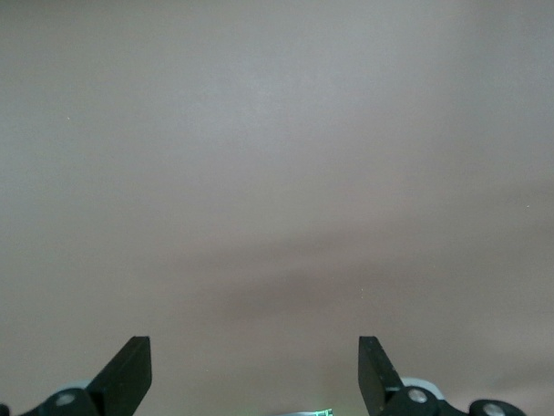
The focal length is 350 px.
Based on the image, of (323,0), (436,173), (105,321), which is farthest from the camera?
(105,321)

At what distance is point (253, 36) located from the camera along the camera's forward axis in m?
0.60

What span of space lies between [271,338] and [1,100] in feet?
2.14

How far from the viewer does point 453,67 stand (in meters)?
0.61

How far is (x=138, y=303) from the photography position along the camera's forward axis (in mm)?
674

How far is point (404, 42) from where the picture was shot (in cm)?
60.3

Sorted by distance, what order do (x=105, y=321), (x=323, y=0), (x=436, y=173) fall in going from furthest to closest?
(x=105, y=321) > (x=436, y=173) > (x=323, y=0)

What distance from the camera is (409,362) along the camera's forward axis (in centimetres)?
69.3

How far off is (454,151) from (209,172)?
0.44 meters

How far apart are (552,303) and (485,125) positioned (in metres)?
0.37

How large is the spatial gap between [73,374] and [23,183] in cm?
38.3

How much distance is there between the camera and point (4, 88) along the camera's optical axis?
0.61 meters

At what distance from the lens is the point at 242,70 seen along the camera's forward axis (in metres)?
0.61

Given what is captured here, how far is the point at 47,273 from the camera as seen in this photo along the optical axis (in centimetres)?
66.5

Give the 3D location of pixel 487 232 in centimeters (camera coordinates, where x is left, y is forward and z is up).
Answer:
(-39.4, 65.4, -4.5)

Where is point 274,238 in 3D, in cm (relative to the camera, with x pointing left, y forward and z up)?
(0.4, 65.6, -5.7)

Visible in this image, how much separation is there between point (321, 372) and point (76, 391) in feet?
2.17

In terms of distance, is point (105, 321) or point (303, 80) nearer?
point (303, 80)

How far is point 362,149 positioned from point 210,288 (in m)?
0.38

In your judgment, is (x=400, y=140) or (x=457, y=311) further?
(x=457, y=311)

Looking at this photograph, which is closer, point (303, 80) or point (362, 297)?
point (303, 80)

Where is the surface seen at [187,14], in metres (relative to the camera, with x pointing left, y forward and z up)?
(0.152, 0.596, 0.329)

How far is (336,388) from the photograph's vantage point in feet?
2.30
